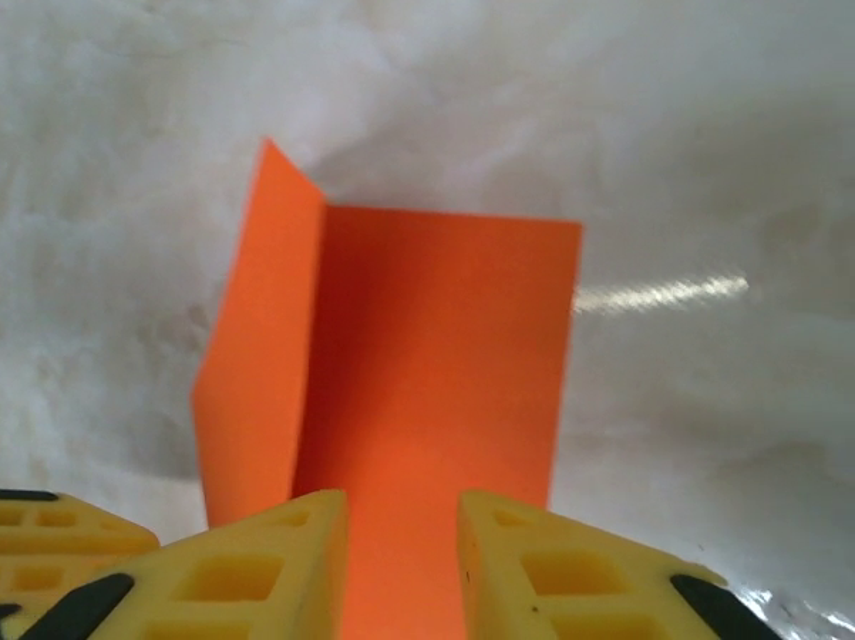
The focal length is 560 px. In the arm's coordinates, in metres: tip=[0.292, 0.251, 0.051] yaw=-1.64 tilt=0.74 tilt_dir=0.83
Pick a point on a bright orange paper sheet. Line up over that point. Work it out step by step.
Bright orange paper sheet: pixel (386, 361)
Where the gripper would land: (512, 455)
Error right in the picture ≈ -0.035 m
Error up in the picture ≈ 0.019 m
Picture right, in the arm's axes = (cos(yaw), sin(yaw)) = (cos(-1.64), sin(-1.64)) = (-0.069, -0.998)
Picture up, in the arm's axes = (-sin(yaw), cos(yaw)) = (0.998, -0.069)
Move = error right × picture right + error up × picture up = -0.035 × (-0.069, -0.998) + 0.019 × (0.998, -0.069) = (0.021, 0.034) m
Goal = tip + move = (0.292, 0.251) + (0.021, 0.034) = (0.313, 0.285) m
Distance to move = √(0.021² + 0.034²) = 0.040 m
Lined up already (within 0.02 m)? 0.040 ≥ 0.02, so no
